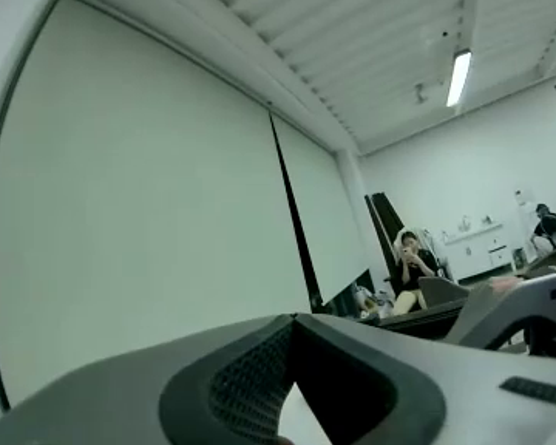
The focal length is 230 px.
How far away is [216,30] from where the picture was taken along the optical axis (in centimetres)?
130.4

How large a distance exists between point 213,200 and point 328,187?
199.4cm

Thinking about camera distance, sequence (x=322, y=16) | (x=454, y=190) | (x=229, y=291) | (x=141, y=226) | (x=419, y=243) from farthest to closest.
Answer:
(x=454, y=190)
(x=419, y=243)
(x=322, y=16)
(x=229, y=291)
(x=141, y=226)

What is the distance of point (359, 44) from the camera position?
6.511 feet

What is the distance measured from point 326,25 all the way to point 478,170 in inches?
147.36

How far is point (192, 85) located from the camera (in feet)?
4.501

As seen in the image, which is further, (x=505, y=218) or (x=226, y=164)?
(x=505, y=218)

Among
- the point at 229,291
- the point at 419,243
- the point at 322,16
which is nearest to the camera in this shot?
the point at 229,291

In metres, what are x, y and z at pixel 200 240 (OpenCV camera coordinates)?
(-0.380, 0.089, 1.118)

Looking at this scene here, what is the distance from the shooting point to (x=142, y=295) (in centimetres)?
80.3

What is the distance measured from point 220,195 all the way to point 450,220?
4.115m

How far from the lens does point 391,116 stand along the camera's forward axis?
3610mm

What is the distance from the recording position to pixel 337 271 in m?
2.305

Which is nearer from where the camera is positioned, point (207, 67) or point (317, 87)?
point (207, 67)

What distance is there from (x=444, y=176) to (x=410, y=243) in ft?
6.967

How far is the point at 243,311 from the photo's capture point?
1214 mm

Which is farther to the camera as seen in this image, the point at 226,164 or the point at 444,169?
the point at 444,169

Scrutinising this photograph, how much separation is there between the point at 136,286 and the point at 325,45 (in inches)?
100.80

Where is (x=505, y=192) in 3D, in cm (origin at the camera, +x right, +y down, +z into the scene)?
(403.7, -45.7, 304.0)

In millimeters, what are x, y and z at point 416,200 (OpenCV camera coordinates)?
(2585, -391, 3914)

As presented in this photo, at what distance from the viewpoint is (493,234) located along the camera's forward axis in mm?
3142

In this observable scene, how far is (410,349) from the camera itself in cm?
6.5

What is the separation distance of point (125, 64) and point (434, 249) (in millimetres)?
3386
